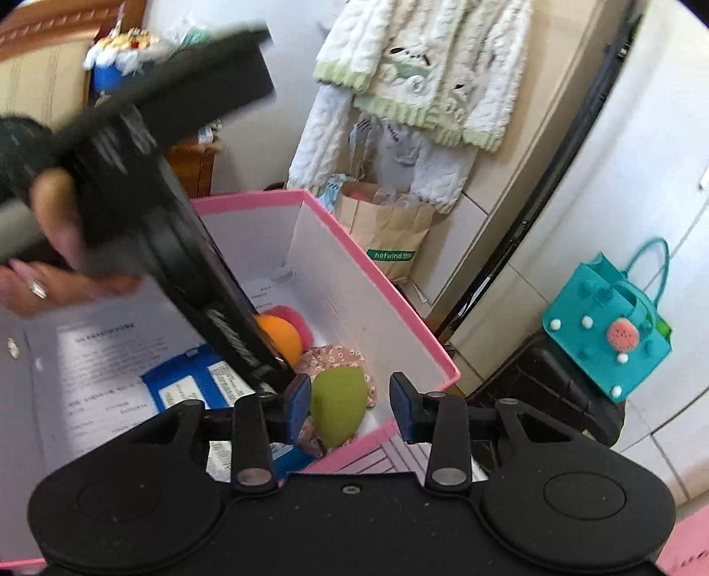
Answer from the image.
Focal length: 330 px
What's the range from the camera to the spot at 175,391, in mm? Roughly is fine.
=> 221
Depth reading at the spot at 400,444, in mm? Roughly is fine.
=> 268
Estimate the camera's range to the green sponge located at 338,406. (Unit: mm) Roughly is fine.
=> 213
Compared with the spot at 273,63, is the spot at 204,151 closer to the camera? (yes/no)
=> Yes.
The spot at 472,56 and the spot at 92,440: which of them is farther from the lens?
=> spot at 472,56
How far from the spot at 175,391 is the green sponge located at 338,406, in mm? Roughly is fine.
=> 125
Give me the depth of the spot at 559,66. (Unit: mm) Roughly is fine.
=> 619
